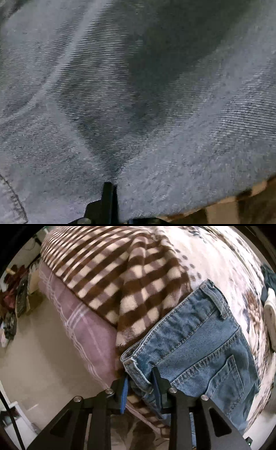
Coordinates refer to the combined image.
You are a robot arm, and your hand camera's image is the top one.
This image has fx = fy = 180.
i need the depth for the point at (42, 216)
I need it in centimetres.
12
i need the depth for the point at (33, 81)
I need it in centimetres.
10
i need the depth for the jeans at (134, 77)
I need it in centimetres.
8
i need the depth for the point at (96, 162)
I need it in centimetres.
10
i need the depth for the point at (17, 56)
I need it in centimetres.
10
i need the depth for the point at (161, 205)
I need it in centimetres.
7
